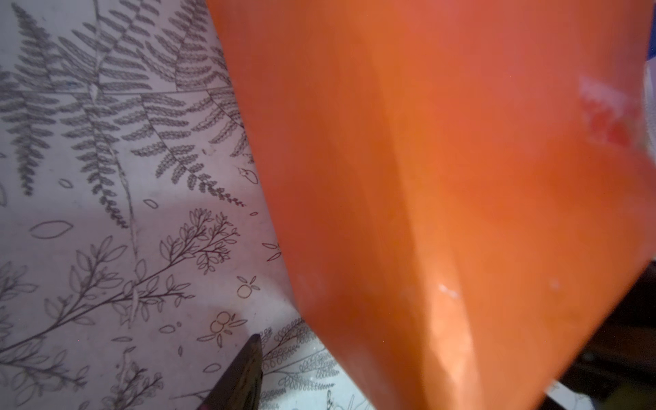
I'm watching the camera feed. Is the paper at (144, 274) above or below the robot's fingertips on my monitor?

above

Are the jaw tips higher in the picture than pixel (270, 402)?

yes

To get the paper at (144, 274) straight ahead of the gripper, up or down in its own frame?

up

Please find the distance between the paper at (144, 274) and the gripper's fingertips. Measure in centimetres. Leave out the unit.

7.3

